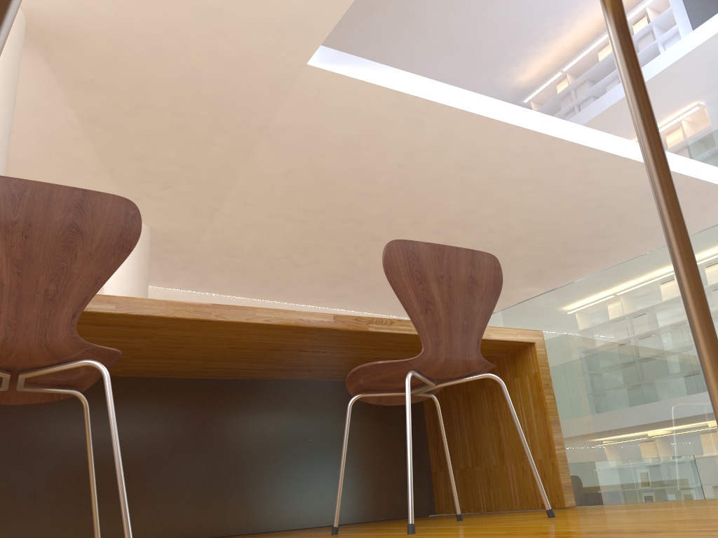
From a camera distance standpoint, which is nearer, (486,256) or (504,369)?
(486,256)

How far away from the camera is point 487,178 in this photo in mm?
6119

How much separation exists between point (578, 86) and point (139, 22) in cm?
840

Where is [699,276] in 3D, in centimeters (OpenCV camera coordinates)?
(19, 0, 34)

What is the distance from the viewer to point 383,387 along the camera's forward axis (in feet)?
5.57

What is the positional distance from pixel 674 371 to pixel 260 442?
1.46m

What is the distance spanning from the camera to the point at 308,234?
278 inches

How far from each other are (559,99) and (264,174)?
6.96 m

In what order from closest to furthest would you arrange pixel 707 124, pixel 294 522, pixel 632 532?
pixel 632 532 → pixel 294 522 → pixel 707 124

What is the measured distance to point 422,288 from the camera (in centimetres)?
157

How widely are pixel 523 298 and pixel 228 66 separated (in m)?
6.17

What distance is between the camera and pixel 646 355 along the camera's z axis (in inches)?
78.8

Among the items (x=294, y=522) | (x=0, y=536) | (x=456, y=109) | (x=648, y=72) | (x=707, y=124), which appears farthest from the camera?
(x=707, y=124)

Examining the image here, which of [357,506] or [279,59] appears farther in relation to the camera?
[279,59]

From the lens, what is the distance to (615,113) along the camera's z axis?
8.46 metres

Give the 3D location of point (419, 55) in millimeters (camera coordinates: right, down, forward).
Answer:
(1006, -3542, 10316)

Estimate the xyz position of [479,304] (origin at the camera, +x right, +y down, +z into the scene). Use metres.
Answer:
(0.32, 0.09, 1.65)

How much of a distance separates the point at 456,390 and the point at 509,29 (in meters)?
8.86

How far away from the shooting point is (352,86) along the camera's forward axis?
4838mm

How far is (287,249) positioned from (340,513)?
16.9 feet

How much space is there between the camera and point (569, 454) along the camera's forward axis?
2187 millimetres

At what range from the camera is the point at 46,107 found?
15.4 ft

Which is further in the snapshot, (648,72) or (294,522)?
(648,72)
